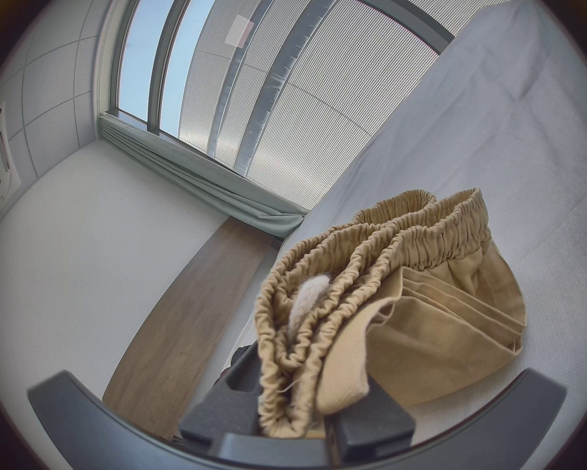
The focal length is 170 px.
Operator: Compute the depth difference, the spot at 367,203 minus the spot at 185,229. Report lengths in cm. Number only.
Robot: -69.7
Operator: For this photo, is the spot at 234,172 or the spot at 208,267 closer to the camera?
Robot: spot at 208,267
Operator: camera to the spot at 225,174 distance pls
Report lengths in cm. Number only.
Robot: 106.0
